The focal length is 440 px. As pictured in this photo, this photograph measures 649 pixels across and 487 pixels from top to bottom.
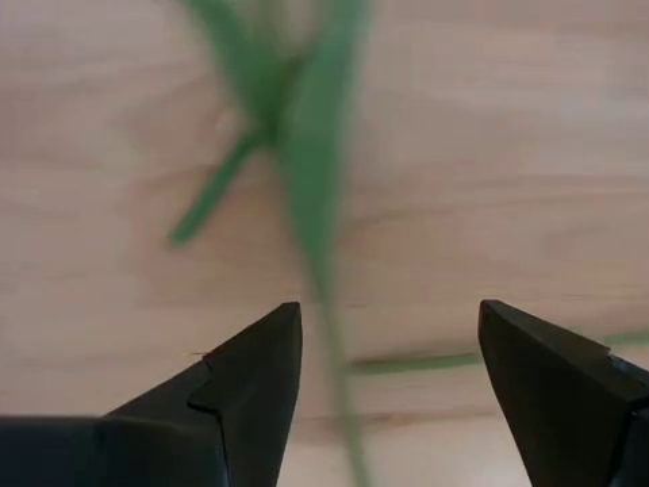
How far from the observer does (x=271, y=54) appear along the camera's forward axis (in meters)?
0.137

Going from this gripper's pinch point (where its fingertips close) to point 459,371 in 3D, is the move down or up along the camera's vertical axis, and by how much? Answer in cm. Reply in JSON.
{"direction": "down", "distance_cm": 3.3}

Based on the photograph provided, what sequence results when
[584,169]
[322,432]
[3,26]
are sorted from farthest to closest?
[322,432], [584,169], [3,26]

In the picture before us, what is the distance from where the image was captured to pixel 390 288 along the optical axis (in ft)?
0.539

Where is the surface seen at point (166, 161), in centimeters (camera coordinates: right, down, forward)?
(-5.0, -2.6, 14.3)

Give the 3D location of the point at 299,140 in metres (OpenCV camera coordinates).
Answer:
(-0.008, -0.034, 0.145)

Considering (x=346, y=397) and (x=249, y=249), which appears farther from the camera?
(x=346, y=397)

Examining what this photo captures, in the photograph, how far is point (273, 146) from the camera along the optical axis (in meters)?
0.145

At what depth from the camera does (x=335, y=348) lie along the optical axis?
169 millimetres

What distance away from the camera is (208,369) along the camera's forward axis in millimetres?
70

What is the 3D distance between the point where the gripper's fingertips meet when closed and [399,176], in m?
0.063

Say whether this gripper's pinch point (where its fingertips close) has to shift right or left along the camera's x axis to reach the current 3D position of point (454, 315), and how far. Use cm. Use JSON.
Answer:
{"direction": "right", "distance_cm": 3.6}

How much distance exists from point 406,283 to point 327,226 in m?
0.038

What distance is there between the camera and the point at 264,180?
0.486 ft

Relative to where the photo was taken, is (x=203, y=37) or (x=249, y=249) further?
(x=249, y=249)

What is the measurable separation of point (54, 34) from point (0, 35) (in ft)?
0.046

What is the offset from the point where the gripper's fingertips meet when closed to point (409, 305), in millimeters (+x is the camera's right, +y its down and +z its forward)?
(17, 4, 59)

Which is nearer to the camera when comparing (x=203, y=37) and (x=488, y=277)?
(x=203, y=37)

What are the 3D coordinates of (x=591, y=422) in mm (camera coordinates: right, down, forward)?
(39, 26, 61)

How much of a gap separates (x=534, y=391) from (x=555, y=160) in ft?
0.360

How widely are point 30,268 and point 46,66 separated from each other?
0.064 m

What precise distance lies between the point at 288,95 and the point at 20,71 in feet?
0.254

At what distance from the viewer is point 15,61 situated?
0.430 feet

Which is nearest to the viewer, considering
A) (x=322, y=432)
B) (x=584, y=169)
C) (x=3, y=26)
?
(x=3, y=26)

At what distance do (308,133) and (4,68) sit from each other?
90mm

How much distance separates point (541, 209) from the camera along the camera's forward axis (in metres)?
0.162

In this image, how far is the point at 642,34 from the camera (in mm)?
147
